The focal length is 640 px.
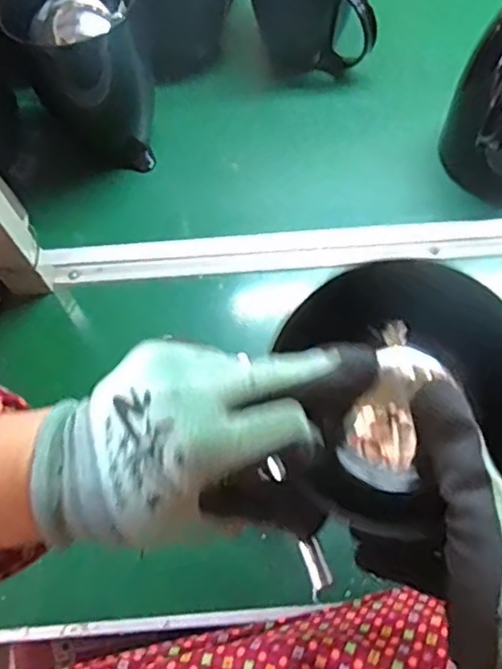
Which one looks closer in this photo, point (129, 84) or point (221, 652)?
point (221, 652)

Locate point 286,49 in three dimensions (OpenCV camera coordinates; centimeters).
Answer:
(4.4, -34.7, 77.0)

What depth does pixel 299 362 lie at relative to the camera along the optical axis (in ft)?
0.939

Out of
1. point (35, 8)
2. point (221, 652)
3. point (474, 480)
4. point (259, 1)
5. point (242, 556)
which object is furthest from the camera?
point (259, 1)

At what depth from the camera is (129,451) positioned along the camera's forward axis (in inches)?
10.62

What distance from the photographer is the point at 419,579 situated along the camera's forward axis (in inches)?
13.31

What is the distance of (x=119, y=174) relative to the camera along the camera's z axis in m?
0.752

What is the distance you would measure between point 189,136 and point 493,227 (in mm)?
359

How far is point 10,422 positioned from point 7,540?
56mm

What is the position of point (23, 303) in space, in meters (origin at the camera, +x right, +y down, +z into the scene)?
(-0.234, -0.032, 0.675)

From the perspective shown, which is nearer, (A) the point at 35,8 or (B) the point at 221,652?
(B) the point at 221,652

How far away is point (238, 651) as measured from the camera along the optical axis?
1.435 feet

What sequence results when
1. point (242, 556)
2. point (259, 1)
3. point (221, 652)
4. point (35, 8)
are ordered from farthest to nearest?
1. point (259, 1)
2. point (35, 8)
3. point (242, 556)
4. point (221, 652)

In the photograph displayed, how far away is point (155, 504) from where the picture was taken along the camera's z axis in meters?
0.268

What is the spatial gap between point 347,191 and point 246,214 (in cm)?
11.9

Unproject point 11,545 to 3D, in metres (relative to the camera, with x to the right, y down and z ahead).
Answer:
(-0.114, 0.101, 0.315)

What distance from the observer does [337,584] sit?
54.6cm

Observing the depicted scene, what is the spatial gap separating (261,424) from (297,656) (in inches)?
9.31

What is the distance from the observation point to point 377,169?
0.727m

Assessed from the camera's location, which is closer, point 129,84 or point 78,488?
point 78,488

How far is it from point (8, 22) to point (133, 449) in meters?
0.538

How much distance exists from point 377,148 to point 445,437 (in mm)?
522

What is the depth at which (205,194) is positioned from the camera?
747mm
